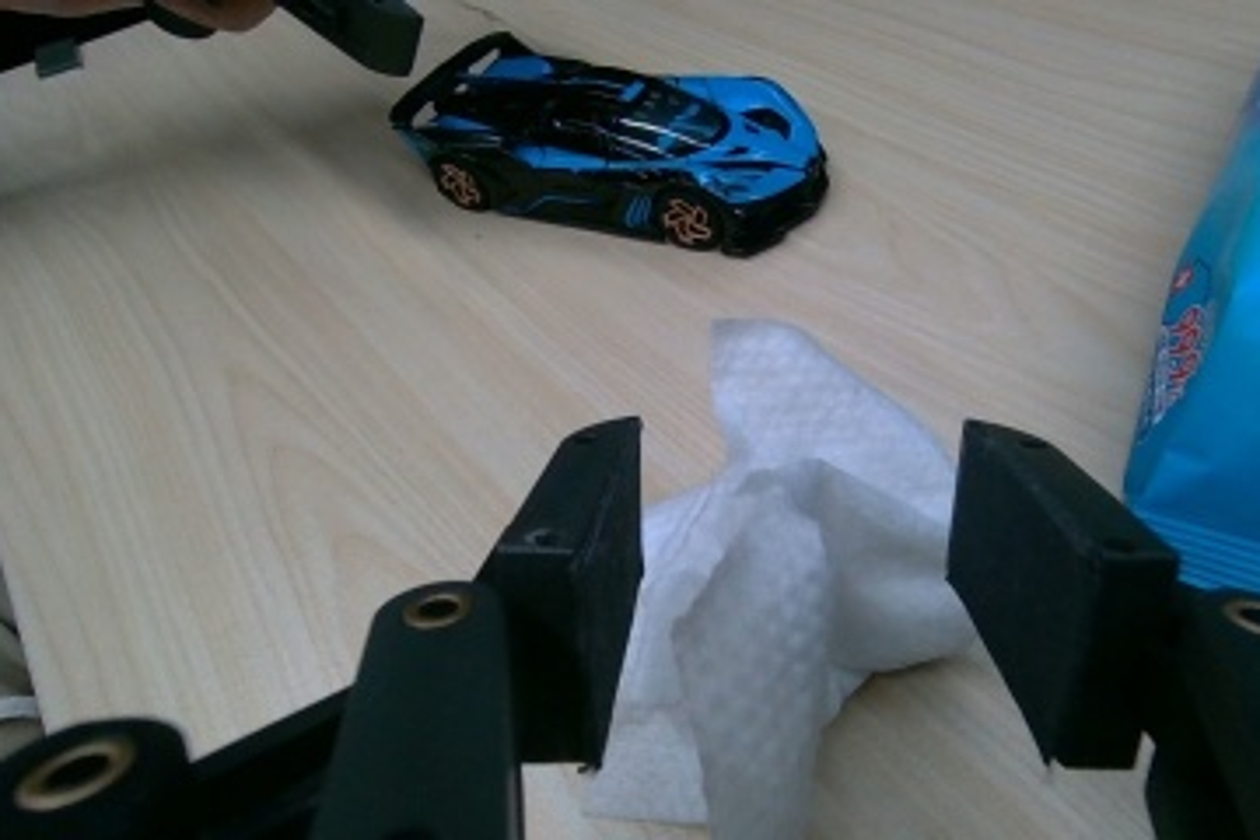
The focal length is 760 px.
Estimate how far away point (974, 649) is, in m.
0.152
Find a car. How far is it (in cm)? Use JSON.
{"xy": [670, 159], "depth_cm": 24.0}
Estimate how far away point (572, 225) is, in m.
0.261
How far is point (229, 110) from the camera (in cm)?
35.8
